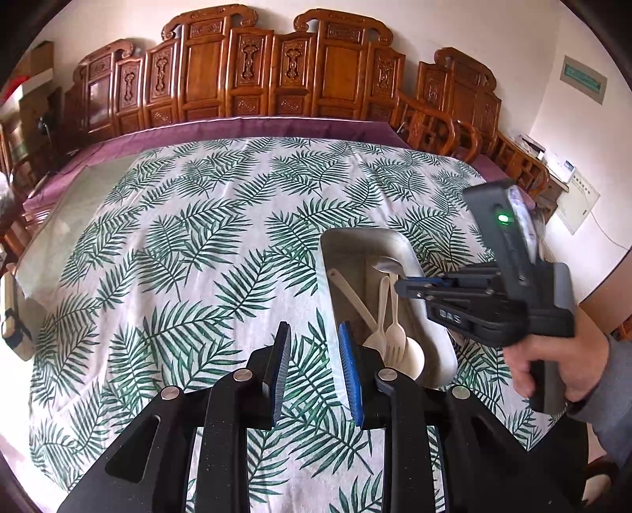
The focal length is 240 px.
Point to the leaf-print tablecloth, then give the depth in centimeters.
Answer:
(190, 245), 32.8 centimeters

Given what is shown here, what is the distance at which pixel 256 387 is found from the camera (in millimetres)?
78

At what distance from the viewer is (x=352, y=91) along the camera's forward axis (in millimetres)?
1016

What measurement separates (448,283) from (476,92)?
5.430 ft

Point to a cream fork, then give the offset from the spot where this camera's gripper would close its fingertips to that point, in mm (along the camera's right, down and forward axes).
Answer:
(395,336), offset (88, 39, 120)

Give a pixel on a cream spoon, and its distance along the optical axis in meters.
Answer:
(414, 357), 0.236 meters

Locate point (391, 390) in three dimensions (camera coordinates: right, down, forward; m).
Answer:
(0.025, 0.040, 0.070)

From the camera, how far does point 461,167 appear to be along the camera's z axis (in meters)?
0.679

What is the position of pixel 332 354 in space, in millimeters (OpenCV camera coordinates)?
(18, 93, 252)

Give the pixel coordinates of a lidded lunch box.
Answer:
(12, 322)

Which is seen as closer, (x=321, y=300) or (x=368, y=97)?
(x=321, y=300)

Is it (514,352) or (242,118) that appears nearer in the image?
(514,352)

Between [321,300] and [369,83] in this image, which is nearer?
[321,300]

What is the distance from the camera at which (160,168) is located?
0.458m

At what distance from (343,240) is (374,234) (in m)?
0.042

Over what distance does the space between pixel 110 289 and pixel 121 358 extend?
0.113 m

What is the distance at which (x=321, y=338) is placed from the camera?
26.8cm

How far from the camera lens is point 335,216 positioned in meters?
0.403

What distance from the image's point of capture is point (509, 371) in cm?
25.2

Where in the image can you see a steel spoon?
(389, 265)

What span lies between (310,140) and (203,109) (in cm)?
82.7

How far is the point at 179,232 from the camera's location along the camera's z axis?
13.36 inches

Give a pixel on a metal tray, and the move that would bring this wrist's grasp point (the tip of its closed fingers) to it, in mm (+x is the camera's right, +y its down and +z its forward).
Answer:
(356, 234), offset (53, -80, 185)
